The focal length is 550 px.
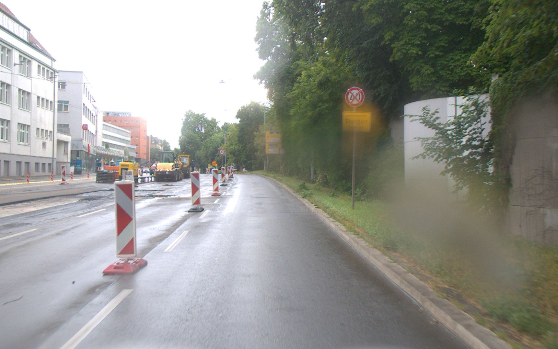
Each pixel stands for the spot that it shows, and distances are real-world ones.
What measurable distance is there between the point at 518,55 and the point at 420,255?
6.25 m

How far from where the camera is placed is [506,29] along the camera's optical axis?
42.9 ft

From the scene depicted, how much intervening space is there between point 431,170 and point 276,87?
144ft

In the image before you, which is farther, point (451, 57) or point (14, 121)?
point (14, 121)

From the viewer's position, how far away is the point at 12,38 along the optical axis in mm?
60807

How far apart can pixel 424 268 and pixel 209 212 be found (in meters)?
11.0

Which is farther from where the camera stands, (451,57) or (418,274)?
(451,57)

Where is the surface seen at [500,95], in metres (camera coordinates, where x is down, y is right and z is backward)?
(-1.85, 5.43, -13.68)

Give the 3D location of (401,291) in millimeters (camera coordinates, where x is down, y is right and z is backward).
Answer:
(1458, 1600, -7315)

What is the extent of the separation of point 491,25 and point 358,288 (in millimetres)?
9189

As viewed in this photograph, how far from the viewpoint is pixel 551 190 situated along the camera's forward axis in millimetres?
12480

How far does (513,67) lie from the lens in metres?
13.3

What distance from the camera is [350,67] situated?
30.9 metres

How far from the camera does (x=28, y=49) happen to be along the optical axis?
65.5 m

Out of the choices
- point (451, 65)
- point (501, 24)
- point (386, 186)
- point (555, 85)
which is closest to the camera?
point (555, 85)

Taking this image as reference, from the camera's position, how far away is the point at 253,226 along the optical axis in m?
13.6

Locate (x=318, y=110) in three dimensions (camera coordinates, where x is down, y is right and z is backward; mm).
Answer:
(-3240, 2128, -29437)

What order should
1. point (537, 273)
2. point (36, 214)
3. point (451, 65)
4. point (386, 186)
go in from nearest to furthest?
point (537, 273)
point (36, 214)
point (451, 65)
point (386, 186)

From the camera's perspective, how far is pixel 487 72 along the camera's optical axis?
70.1 ft

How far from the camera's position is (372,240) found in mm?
10113

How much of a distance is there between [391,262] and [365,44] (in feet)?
56.5

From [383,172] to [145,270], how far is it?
18.2 m
